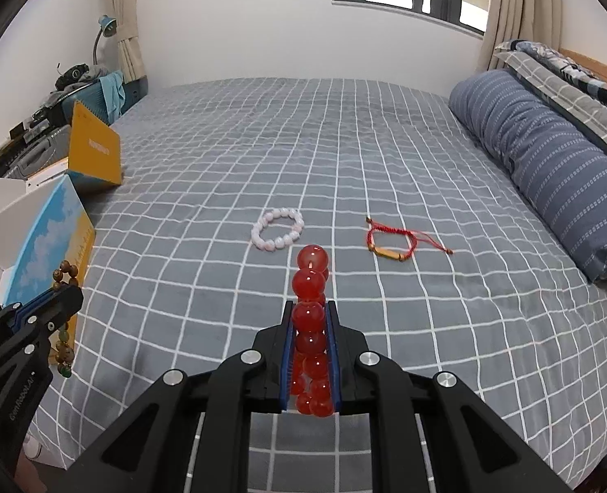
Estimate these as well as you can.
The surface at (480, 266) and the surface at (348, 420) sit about 252 mm from each other.
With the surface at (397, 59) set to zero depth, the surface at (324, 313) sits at -714 mm.
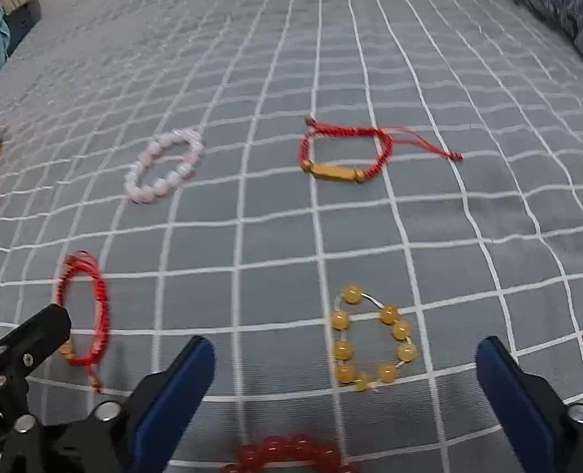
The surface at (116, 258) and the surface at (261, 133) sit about 147 mm from each other.
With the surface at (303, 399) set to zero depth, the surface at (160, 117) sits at 161 mm.
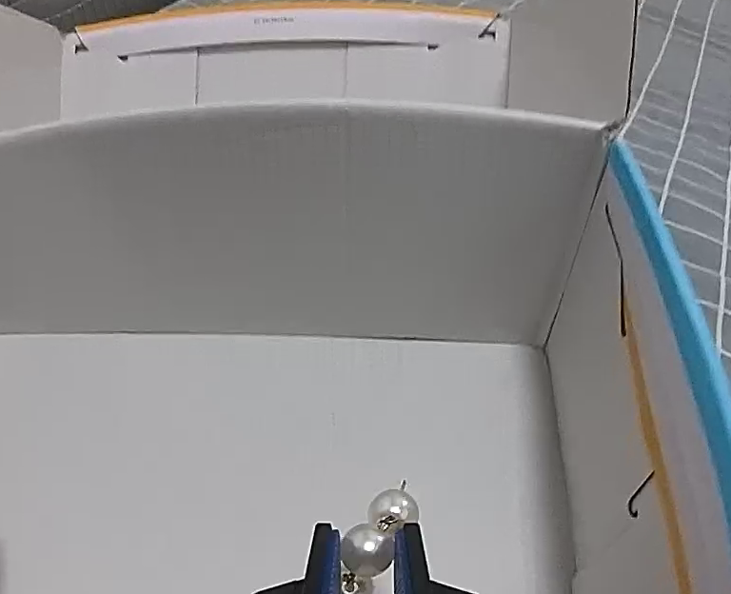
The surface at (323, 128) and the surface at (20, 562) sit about 211 mm from each other.
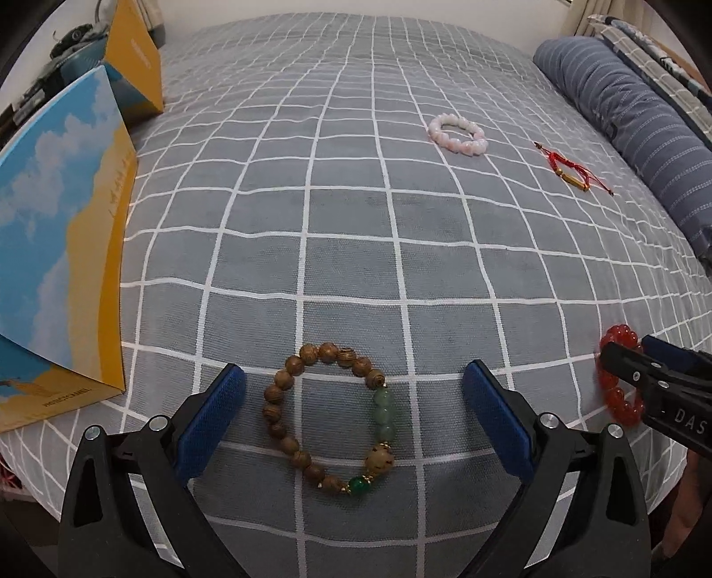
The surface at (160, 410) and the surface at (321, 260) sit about 112 mm from each other.
